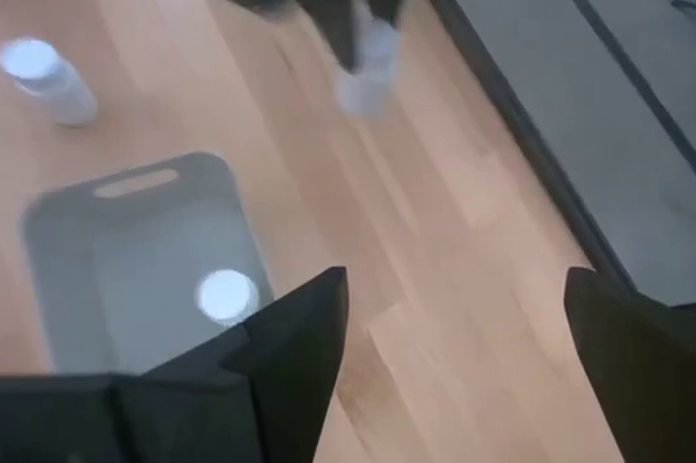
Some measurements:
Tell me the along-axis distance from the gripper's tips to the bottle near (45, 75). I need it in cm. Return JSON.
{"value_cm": 25.7}
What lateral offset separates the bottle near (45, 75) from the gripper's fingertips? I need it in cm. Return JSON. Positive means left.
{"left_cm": 29.4}
